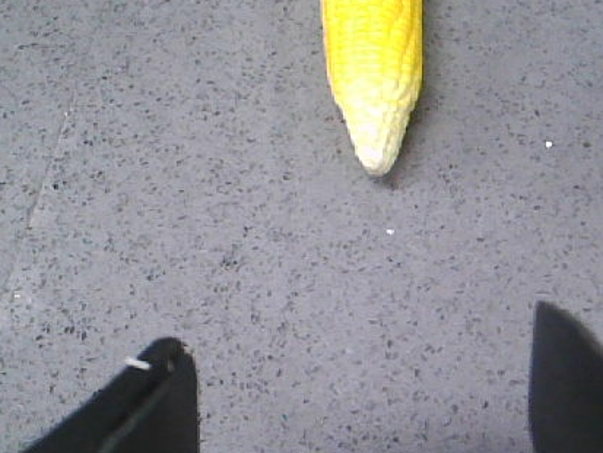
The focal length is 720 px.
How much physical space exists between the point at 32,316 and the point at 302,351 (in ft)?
0.341

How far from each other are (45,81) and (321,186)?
0.140m

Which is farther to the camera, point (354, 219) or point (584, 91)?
point (584, 91)

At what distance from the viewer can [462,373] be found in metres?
0.272

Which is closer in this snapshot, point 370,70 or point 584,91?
point 370,70

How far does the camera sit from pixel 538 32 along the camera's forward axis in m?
0.356

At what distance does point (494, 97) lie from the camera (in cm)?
33.6

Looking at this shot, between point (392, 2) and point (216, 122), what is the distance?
3.76 inches

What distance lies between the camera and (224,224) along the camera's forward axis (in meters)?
0.305

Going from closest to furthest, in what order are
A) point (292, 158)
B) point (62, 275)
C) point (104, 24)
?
1. point (62, 275)
2. point (292, 158)
3. point (104, 24)

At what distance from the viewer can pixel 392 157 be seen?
0.293 m

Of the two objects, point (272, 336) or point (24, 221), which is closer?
point (272, 336)

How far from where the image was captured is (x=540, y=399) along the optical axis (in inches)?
4.43

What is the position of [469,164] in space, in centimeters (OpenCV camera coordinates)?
(7.5, -2.8, 31.7)

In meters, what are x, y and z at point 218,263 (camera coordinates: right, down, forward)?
(-0.034, 0.015, 0.296)

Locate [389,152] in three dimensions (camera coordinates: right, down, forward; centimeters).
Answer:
(3.6, -3.0, 29.1)

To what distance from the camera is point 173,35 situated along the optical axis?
357mm

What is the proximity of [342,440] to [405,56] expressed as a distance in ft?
0.513

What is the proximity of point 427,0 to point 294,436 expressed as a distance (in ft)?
0.753

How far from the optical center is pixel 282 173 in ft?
1.038

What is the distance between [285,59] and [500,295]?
154mm

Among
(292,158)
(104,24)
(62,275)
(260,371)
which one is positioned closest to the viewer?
(260,371)

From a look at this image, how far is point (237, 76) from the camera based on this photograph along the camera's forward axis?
1.129 feet
